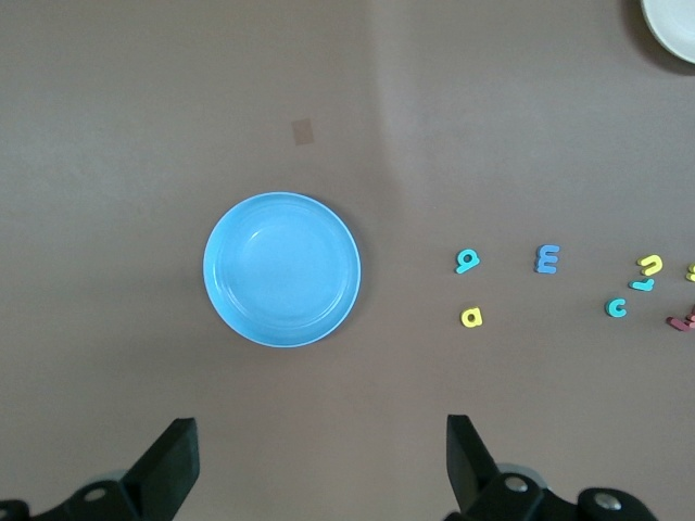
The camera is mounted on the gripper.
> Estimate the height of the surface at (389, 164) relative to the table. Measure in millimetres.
0
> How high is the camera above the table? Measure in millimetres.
541
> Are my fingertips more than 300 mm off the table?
yes
